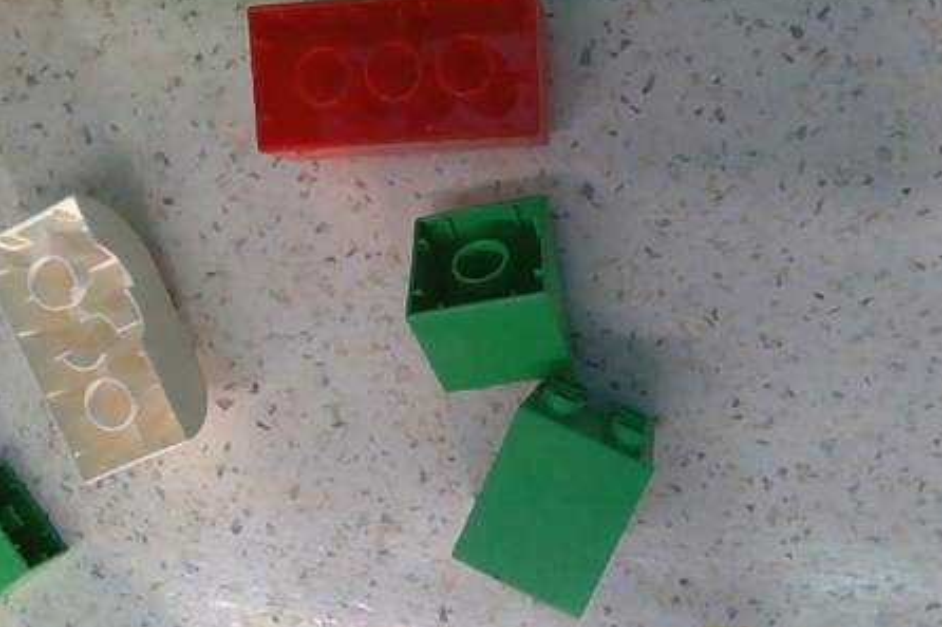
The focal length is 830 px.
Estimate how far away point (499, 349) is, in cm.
18.5
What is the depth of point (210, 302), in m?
0.22
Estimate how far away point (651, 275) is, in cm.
19.9
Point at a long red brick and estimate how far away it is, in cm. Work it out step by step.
Position in the image: (398, 66)
Endpoints: (251, 77), (546, 60)
Size in pixels = sqrt((546 - 251)**2 + (77 - 60)**2) = 295 px
Real size ~ 6.6 cm
Depth = focal length * real size / size in pixels = 830 * 6.6 / 295 = 18.6 cm
